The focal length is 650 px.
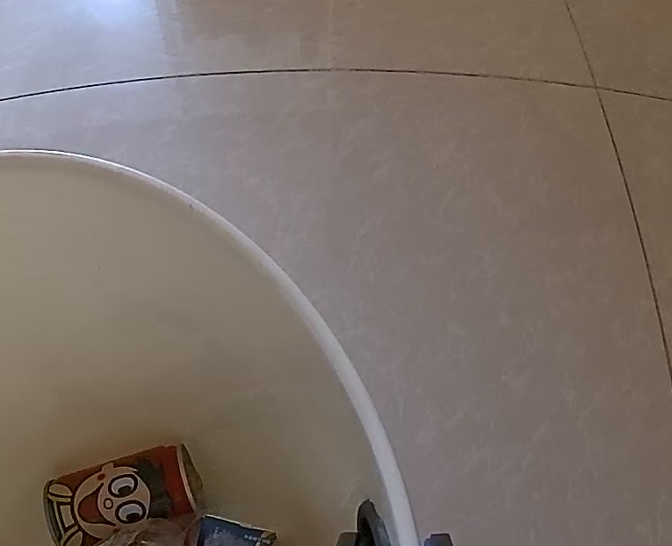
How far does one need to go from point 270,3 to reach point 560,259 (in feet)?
1.217

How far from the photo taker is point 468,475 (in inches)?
15.81

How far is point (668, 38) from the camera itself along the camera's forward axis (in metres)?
0.624

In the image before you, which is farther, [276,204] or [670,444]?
[276,204]

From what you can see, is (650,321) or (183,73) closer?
(650,321)

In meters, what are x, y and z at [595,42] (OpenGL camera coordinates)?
(0.256, 0.249, -0.605)

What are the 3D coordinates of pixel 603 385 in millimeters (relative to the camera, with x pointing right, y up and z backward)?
(193, -77, -434)

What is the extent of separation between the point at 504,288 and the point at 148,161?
0.299 meters

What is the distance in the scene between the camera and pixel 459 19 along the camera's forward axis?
604 millimetres

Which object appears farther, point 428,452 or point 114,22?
point 114,22

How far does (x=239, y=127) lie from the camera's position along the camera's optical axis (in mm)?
528

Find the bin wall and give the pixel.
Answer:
(389, 464)

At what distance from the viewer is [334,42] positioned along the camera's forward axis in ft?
1.899

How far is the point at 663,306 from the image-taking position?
467 mm

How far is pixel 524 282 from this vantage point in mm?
470

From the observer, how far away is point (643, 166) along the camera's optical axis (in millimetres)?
532

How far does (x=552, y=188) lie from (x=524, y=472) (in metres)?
0.237

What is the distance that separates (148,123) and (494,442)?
379 millimetres
